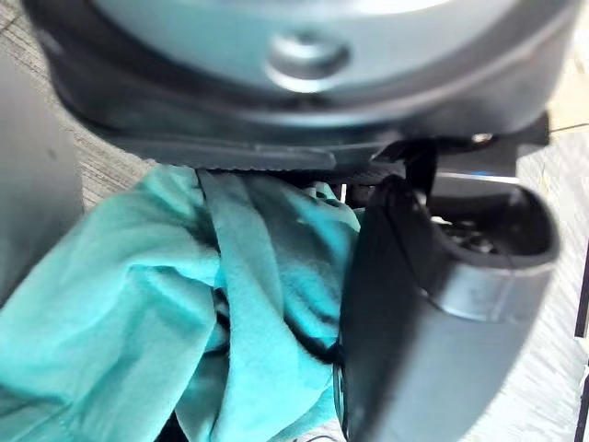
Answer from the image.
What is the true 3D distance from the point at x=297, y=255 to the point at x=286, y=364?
30 millimetres
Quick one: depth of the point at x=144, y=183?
81 millimetres
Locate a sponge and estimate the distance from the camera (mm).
not found
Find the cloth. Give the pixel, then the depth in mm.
x=183, y=304, 74 millimetres
